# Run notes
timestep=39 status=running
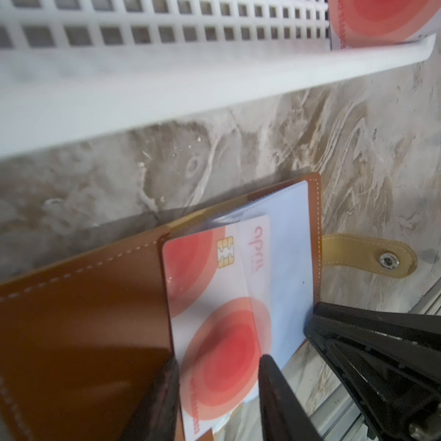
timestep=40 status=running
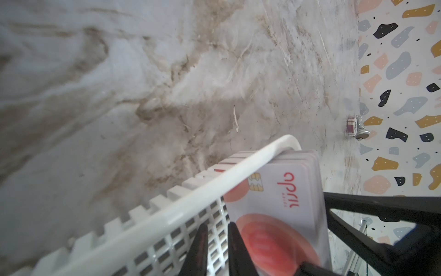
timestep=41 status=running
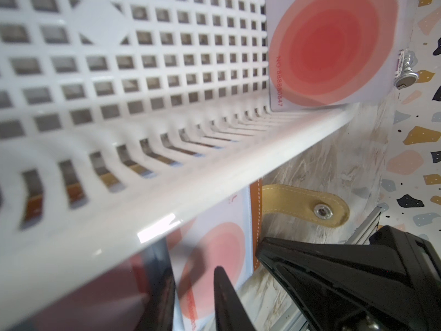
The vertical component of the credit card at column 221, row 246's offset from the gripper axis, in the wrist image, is 0.4 cm up.
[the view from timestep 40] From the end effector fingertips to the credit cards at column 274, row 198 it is 4.0 cm.
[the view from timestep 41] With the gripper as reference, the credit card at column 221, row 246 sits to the right.
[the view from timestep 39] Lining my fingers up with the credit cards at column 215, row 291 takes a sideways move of 0.1 cm left.
